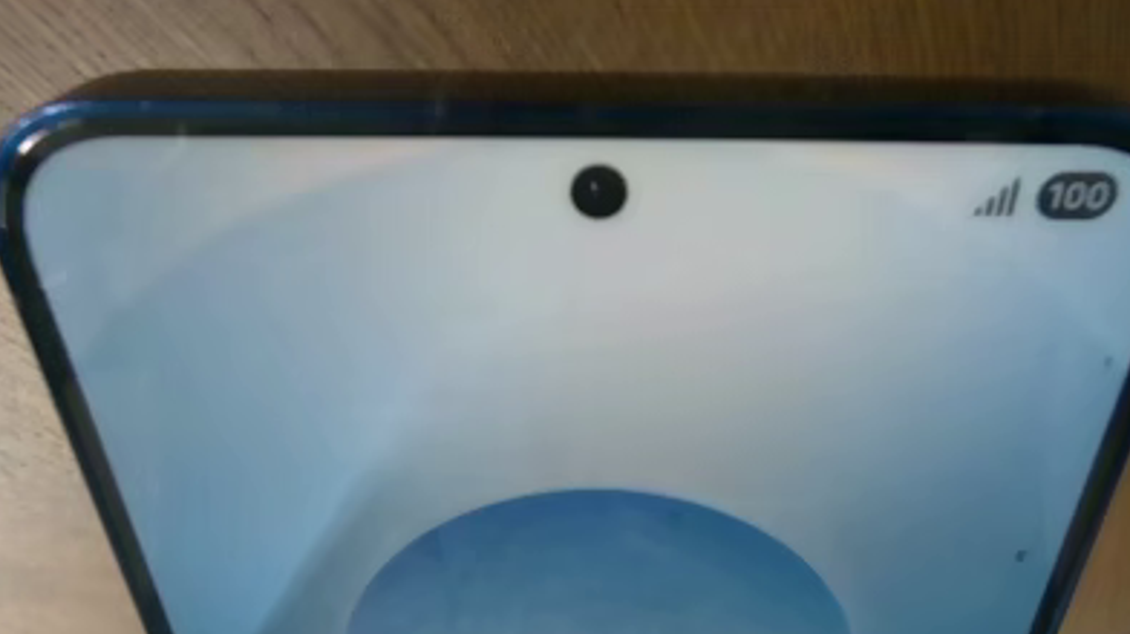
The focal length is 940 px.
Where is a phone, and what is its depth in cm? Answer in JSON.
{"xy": [603, 390], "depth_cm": 6.3}
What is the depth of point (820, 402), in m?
0.063
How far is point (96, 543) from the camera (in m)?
0.270
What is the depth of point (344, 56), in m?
0.152
